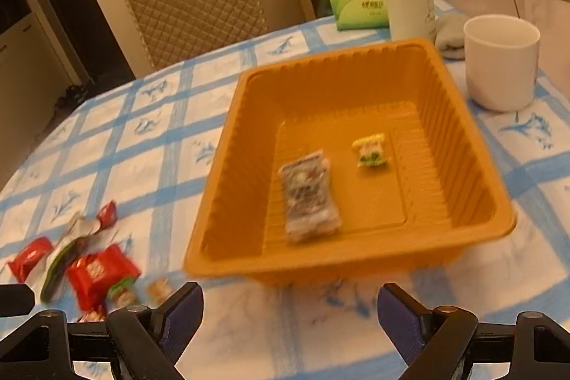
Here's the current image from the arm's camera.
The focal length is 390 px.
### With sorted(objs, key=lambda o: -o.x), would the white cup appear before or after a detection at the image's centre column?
before

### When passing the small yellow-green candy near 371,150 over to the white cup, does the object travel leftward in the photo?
no

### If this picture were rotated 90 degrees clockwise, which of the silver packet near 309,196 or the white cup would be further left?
the silver packet

